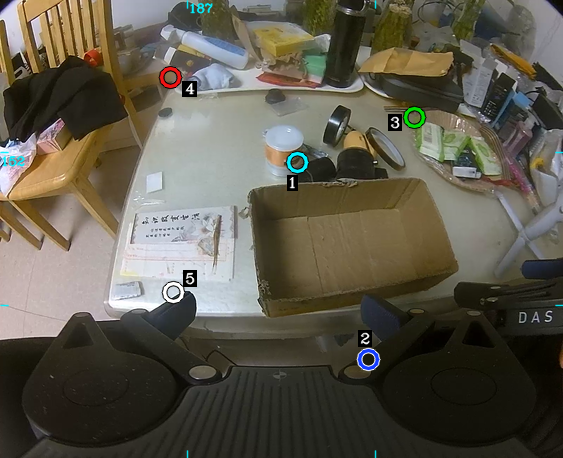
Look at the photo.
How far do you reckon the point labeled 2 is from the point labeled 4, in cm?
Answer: 97.1
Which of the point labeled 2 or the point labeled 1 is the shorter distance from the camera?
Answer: point labeled 2
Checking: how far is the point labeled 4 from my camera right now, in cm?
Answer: 73.1
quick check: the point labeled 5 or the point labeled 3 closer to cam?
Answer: point labeled 5
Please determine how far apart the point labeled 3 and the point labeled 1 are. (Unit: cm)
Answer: 30.2
